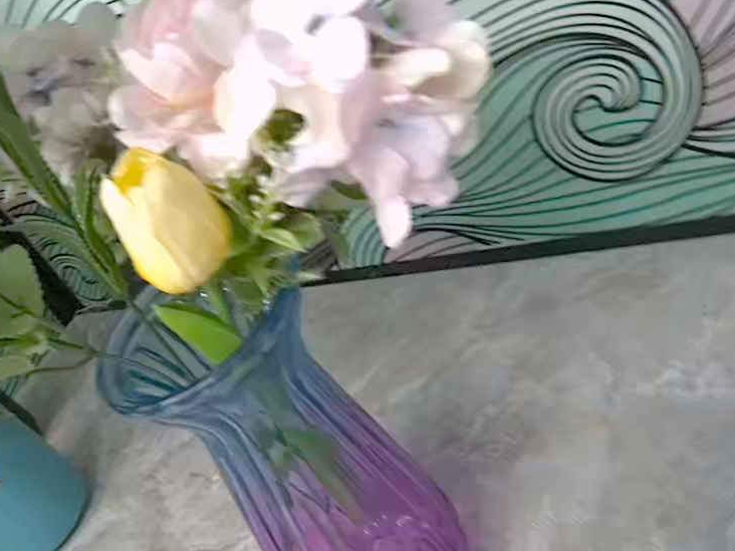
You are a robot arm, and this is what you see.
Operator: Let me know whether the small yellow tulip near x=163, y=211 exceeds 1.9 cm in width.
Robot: Yes.
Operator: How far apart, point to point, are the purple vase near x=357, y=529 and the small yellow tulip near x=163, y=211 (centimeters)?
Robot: roughly 20.0 cm
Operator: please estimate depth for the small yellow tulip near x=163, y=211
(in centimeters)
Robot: Somewhere near 19.6 cm.
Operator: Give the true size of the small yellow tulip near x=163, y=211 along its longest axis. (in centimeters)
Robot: About 4.2 cm.
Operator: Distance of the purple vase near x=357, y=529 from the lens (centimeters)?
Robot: Roughly 33.4 cm from the viewpoint.
